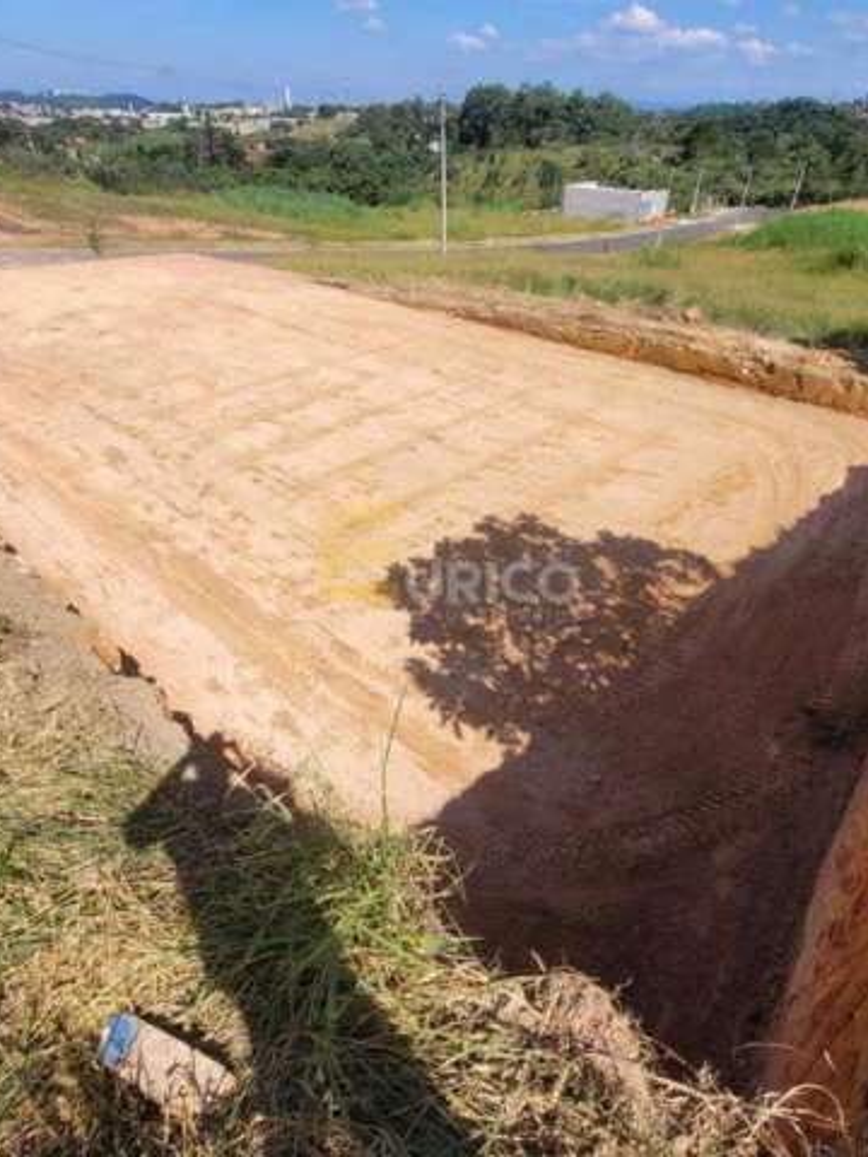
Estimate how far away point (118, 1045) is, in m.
2.076
